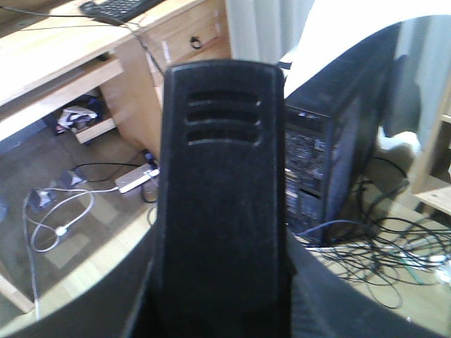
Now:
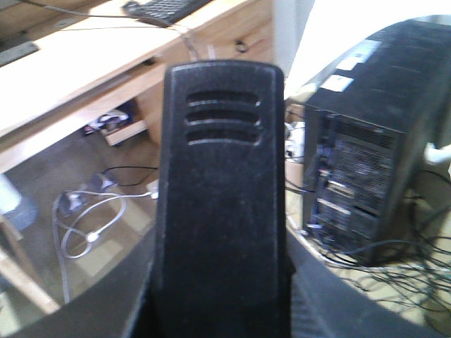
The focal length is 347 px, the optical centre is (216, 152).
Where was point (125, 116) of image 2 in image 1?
[94, 114]
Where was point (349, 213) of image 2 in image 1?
[296, 196]
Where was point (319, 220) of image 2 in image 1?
hidden
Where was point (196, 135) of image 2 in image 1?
moved
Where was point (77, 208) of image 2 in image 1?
[47, 204]
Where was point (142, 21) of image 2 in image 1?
[97, 20]
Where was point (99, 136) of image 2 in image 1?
[69, 135]
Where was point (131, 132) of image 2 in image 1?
[100, 129]
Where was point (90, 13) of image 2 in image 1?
[50, 13]
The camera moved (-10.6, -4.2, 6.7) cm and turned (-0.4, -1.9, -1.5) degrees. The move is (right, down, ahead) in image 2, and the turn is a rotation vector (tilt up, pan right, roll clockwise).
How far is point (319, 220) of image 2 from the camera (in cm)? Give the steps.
In image 1: hidden, so can't triangulate
Depth ~ 118.0 cm
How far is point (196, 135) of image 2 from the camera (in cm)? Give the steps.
In image 1: it moved, so can't triangulate
Depth ~ 9.6 cm
